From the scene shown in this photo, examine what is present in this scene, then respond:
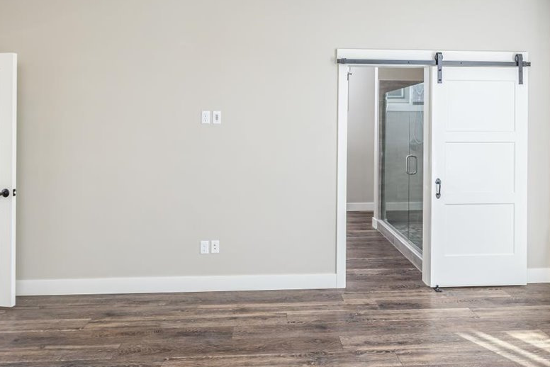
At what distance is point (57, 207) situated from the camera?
3965 mm

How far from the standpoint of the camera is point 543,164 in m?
4.11

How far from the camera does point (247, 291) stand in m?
4.04

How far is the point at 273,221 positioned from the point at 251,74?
4.25ft

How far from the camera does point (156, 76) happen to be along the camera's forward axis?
156 inches

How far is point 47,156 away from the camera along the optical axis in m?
3.94

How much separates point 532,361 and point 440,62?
8.12 feet

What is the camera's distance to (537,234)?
4152 mm

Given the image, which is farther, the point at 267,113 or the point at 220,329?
the point at 267,113

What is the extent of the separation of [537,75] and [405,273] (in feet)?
7.29

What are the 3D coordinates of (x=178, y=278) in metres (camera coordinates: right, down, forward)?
(-0.83, 0.82, 4.04)

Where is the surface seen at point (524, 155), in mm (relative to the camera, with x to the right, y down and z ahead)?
(2257, -253, 4056)

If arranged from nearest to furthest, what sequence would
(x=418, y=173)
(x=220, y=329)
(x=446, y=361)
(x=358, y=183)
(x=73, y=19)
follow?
(x=446, y=361) < (x=220, y=329) < (x=73, y=19) < (x=418, y=173) < (x=358, y=183)

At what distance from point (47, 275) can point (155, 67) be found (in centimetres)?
199

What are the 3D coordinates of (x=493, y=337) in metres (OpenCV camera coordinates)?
(1.46, 1.03, 3.00)

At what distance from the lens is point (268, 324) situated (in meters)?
3.29

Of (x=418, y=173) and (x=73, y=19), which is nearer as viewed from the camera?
(x=73, y=19)

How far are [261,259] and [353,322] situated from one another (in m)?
1.08

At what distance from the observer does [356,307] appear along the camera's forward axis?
3.62 m

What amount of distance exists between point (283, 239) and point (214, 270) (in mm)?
664

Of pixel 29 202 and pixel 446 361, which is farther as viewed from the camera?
pixel 29 202

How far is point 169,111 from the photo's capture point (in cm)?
397

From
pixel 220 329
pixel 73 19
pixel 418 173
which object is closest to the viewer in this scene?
pixel 220 329
